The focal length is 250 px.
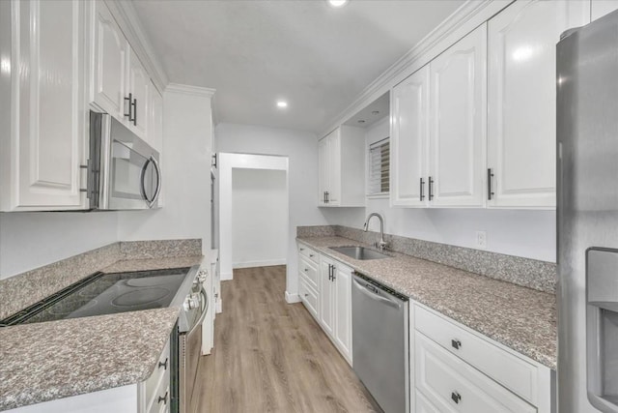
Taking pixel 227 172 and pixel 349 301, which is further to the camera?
pixel 227 172

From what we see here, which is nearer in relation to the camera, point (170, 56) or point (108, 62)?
point (108, 62)

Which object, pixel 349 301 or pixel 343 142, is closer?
pixel 349 301

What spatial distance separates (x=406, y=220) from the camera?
232 cm

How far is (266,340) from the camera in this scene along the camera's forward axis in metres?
2.52

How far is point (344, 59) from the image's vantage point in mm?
1836

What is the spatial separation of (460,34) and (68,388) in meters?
2.18

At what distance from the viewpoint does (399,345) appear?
1415mm

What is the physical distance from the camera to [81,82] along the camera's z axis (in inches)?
38.2

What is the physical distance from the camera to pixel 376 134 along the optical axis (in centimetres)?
283

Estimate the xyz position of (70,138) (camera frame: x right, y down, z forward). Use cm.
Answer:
(-86, -24, 90)

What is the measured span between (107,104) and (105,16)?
41cm

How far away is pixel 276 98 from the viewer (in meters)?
2.50

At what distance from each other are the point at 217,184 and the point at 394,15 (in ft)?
9.06

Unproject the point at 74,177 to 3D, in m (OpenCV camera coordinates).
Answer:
(-0.86, -0.11, 0.92)

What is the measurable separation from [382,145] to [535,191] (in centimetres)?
176

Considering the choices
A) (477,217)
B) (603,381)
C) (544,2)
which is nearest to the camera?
(603,381)

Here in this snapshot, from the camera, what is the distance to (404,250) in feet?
7.58

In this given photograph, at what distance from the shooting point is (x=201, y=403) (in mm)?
1718

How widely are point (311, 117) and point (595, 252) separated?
9.38 ft

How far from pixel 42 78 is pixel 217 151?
2.48 metres

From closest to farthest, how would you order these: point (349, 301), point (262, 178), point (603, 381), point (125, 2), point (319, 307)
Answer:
point (603, 381)
point (125, 2)
point (349, 301)
point (319, 307)
point (262, 178)

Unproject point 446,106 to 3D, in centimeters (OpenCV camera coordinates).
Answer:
(82, -60, 150)
